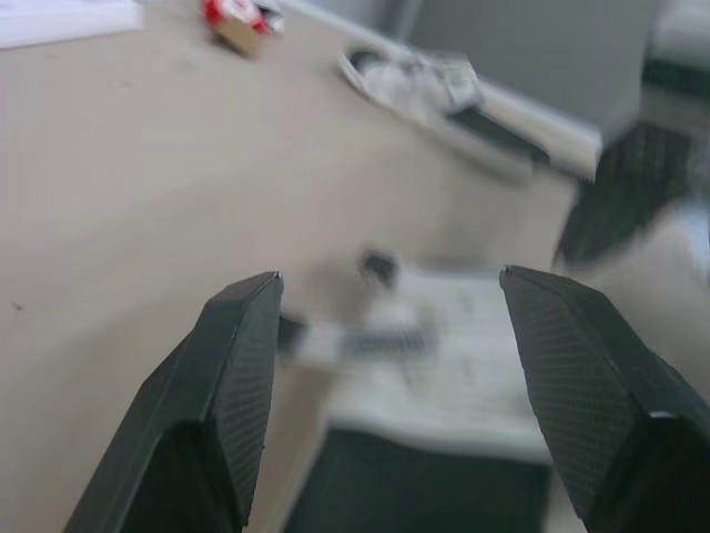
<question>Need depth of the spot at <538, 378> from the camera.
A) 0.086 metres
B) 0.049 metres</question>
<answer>A</answer>
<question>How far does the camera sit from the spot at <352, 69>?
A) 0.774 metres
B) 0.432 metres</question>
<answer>B</answer>
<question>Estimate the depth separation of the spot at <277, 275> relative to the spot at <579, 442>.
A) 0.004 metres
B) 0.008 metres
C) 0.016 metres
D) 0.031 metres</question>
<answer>D</answer>
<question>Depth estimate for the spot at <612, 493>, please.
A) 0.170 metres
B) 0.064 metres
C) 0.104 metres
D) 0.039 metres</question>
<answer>B</answer>
